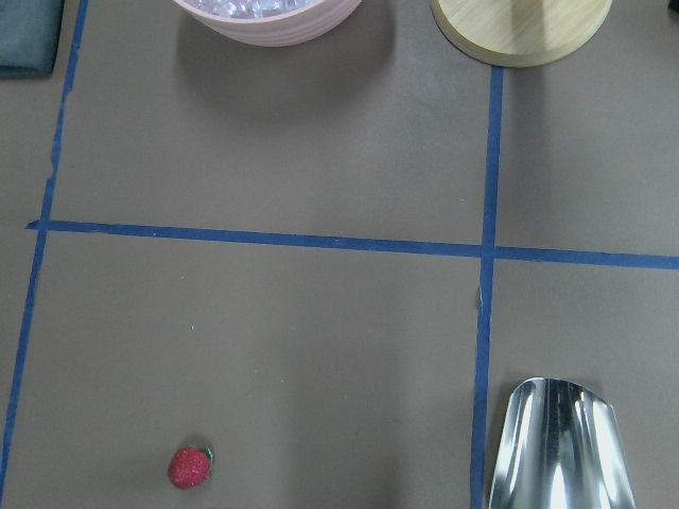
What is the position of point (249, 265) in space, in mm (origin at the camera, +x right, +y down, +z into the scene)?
(-78, 11, 420)

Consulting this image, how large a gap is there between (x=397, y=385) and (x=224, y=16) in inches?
12.76

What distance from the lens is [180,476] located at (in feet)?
1.23

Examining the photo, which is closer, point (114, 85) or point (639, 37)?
point (639, 37)

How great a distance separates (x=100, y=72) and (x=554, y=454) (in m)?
0.51

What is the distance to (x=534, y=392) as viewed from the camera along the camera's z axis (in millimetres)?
364

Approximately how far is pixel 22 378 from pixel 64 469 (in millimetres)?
89

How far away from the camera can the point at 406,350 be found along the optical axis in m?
0.39

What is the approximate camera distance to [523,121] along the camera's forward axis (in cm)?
40.2

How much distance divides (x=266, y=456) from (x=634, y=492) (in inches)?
10.84

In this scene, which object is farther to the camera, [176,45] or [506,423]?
[176,45]

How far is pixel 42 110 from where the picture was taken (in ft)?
1.56

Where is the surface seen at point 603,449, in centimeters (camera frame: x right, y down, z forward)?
(18.6, 13.9, 34.7)

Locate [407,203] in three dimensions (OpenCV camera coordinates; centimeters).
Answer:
(5.6, -4.1, 40.6)

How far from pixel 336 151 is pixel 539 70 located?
18.0 centimetres

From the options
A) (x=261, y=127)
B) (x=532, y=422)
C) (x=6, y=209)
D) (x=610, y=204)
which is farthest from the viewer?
(x=6, y=209)

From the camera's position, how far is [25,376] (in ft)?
1.44

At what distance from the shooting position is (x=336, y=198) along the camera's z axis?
0.42 metres

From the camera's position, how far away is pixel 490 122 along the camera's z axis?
0.41 m

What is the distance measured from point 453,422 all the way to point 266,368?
15.4 centimetres

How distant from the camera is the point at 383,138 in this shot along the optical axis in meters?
0.42

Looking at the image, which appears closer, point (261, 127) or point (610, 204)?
point (610, 204)

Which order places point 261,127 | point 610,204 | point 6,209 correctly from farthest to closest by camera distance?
point 6,209 → point 261,127 → point 610,204
